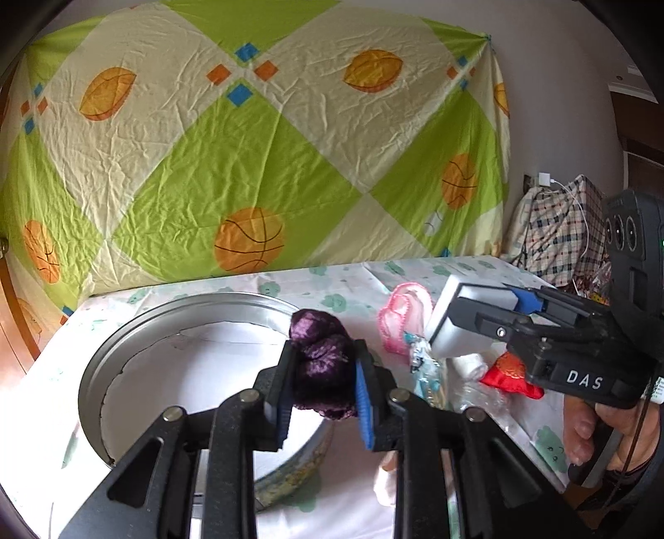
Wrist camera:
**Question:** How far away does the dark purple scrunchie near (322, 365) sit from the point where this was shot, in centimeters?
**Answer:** 10.3 cm

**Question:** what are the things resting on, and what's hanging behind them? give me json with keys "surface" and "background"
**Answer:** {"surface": "table with a white cloth that has a green print", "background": "green and cream fabric with sports balls on it"}

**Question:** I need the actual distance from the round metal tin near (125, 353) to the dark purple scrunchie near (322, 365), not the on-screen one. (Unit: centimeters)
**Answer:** 29.3 cm

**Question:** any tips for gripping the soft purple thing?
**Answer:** squeeze gently, it's soft fabric

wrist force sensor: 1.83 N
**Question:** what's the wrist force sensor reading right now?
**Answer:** 1.83 N

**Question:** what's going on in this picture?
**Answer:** a black gripper is holding a dark purple, velvety bunched-up item near a round metal container, with assorted small things and a second hand-held gripper off to the right.

